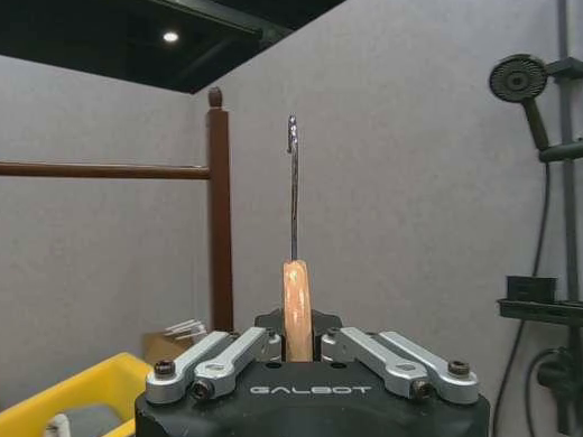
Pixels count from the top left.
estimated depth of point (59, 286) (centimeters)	219
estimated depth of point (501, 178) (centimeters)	123
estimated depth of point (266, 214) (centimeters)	210
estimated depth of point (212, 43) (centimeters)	510
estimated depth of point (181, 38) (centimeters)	535
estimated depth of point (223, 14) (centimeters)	437
